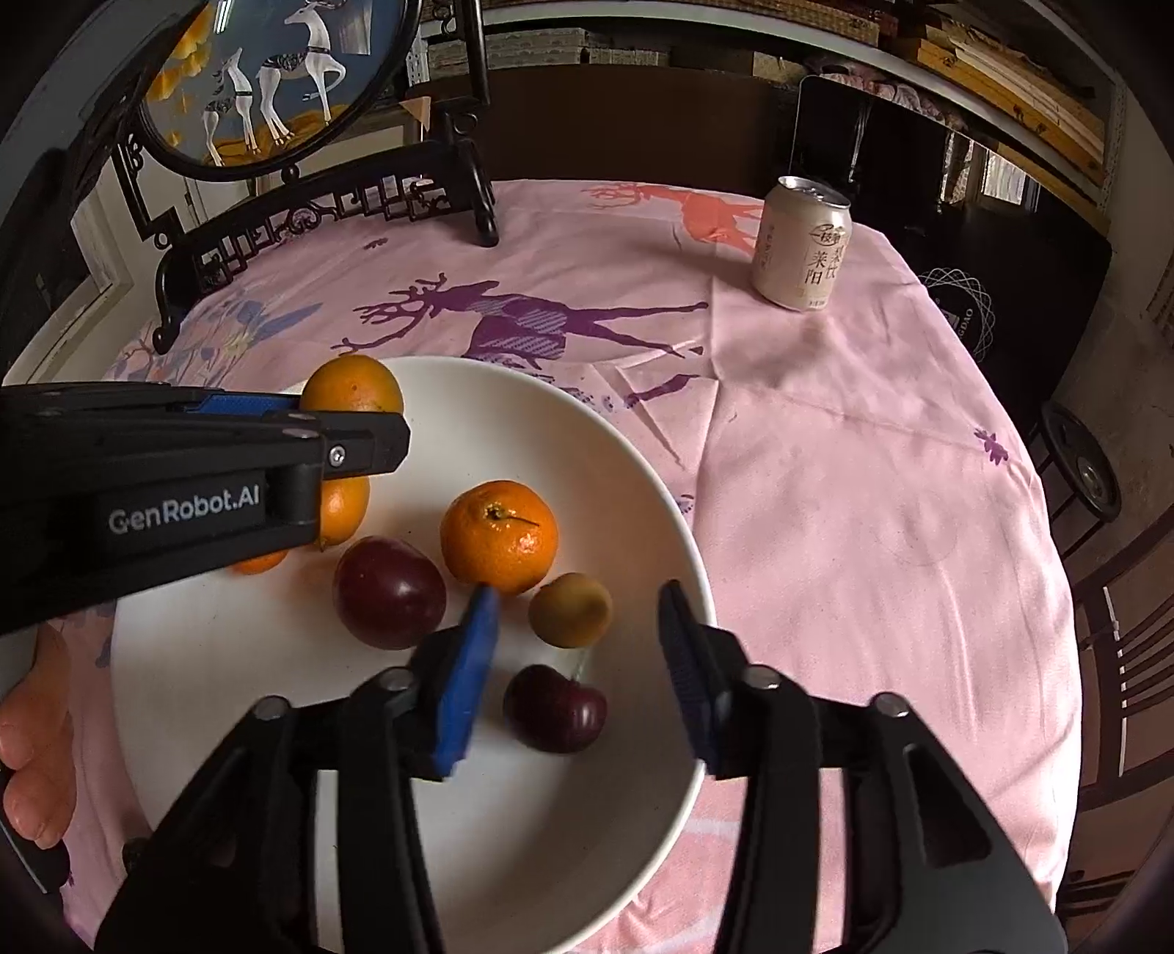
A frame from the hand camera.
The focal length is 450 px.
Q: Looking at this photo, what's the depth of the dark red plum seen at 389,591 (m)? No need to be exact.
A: 0.13m.
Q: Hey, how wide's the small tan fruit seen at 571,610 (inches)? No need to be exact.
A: 1in.
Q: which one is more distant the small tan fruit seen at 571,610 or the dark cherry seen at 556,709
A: The small tan fruit.
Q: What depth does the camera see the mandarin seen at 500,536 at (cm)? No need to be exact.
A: 14cm.
